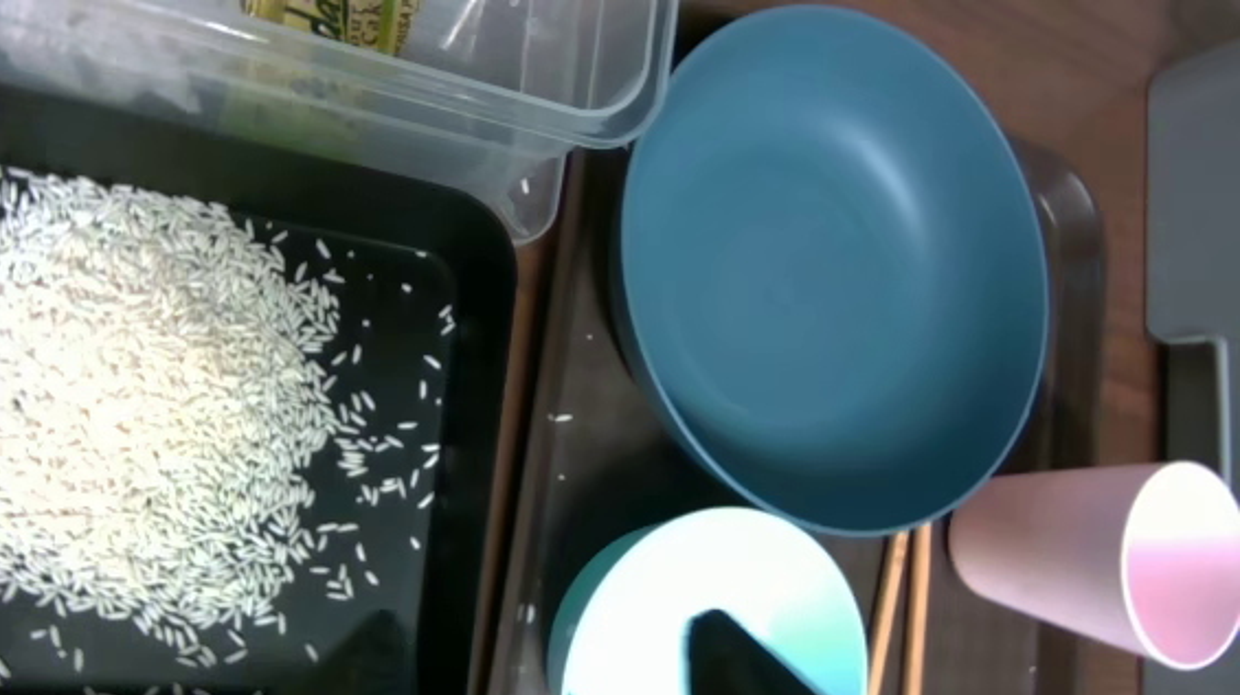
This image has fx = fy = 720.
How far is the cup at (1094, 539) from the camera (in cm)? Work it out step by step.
Actual size: about 6.5 cm
Endpoints: (1094, 470), (1094, 636)
Apparent size = 636 - 470 = 166 px
Distance = focal length * actual size / apparent size = 720 * 6.5 / 166 = 28.2 cm
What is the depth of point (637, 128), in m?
0.18
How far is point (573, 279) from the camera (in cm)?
28.0
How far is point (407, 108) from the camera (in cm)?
17.7
